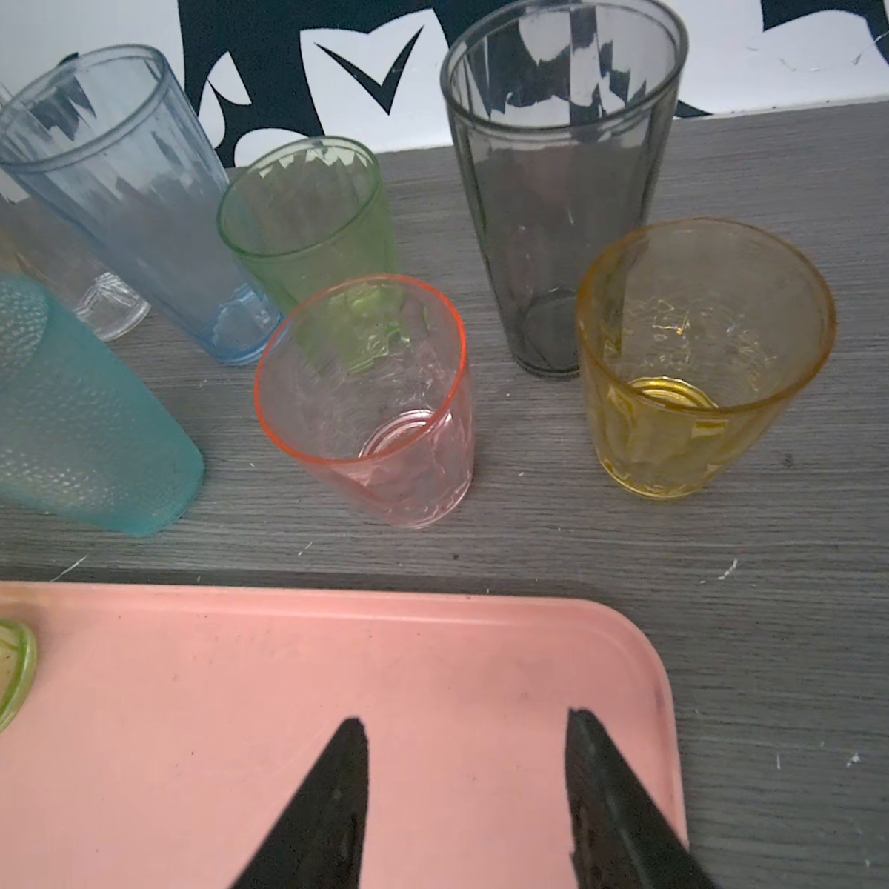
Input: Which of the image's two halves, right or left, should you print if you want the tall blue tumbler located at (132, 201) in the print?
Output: Left
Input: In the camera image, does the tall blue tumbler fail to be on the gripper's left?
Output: No
